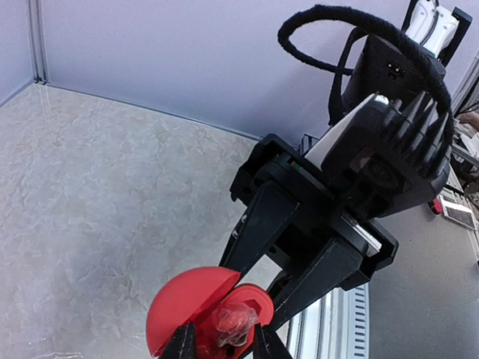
Input: am i left of the red charging case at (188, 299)
Reply YES or NO.
Output: NO
Input: Is it an upward or downward move in the gripper's image to point at the red charging case? Use a full sentence.
Output: The gripper, to aim squarely at the red charging case, must move in the image up.
